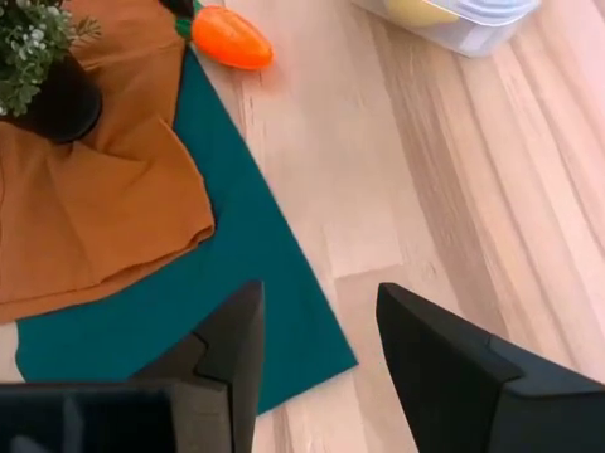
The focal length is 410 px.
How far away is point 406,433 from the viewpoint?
9.24 inches

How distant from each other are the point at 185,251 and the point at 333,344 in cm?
12.3

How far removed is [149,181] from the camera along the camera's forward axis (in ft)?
1.022

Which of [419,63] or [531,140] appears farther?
[419,63]

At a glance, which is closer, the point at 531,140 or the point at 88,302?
the point at 531,140

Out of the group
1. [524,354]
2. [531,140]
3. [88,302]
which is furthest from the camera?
[88,302]

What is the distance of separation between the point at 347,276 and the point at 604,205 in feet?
0.511

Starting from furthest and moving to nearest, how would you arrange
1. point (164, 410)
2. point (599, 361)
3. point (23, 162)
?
point (23, 162) > point (599, 361) > point (164, 410)

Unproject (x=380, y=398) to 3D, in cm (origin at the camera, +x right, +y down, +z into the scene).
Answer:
(4.5, 10.1, 24.3)

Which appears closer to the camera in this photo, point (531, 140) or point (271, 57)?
point (531, 140)

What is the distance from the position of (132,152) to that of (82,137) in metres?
0.060

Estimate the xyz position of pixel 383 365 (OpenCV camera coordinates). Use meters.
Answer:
(0.048, 0.083, 0.247)

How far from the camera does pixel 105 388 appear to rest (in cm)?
3.4

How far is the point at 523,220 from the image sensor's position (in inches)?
10.10

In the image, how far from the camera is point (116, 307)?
29.1 centimetres

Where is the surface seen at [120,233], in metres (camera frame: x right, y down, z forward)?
(-0.136, 0.005, 0.296)

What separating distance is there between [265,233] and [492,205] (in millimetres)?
147

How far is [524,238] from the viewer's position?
0.254 m

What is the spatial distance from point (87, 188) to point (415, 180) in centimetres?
24.5

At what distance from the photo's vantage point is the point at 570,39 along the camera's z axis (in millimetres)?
286

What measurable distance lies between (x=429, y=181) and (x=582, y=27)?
0.149m

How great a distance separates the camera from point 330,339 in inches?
10.05

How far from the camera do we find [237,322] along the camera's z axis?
0.257ft
